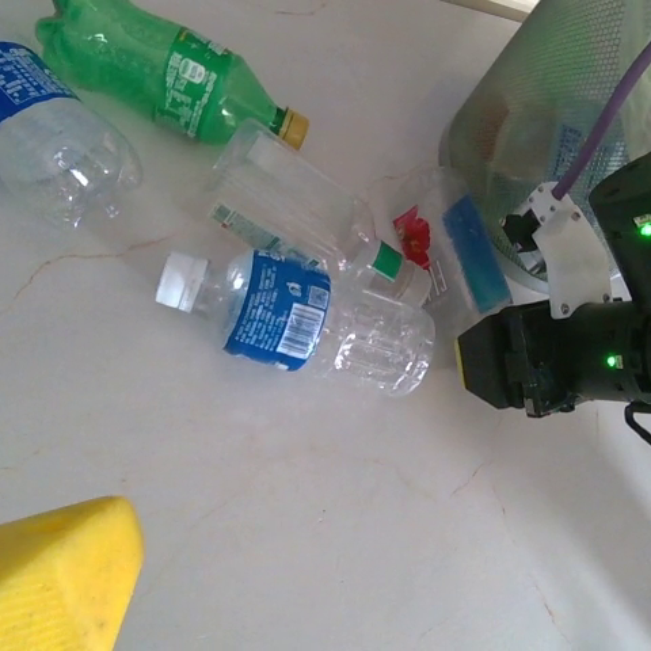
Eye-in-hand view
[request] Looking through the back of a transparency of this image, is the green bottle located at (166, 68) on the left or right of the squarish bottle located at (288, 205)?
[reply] right
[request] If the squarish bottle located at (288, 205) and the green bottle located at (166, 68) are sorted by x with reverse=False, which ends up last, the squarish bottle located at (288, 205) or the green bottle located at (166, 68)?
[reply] the squarish bottle
